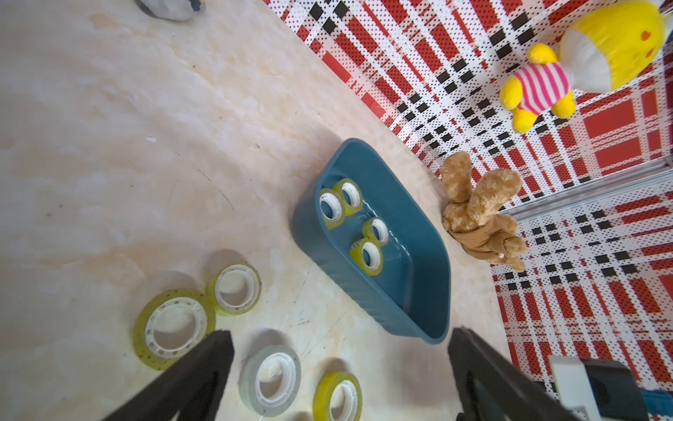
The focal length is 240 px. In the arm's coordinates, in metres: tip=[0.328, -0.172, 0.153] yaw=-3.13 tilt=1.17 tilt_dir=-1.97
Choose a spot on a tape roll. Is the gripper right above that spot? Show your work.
Tape roll: pixel (176, 319)
Going straight down, the gripper lands at: (216, 350)
Offset right in the picture ≈ -0.033 m
Offset up in the picture ≈ 0.018 m
Picture right, in the arm's axes = (cos(yaw), sin(yaw)) = (cos(-3.13), sin(-3.13)) = (-1.000, -0.012)
Picture up, in the arm's axes = (-sin(yaw), cos(yaw)) = (0.012, -1.000)
Move = offset right × picture right + offset up × picture up = -0.033 × (-1.000, -0.012) + 0.018 × (0.012, -1.000) = (0.033, -0.018) m
Goal = tip + move = (0.328, -0.172) + (0.033, -0.018) = (0.361, -0.190) m
Distance to move = √(0.033² + (-0.018)²) = 0.038 m
Lined up (within 0.02 m)? 0.038 ≥ 0.02, so no
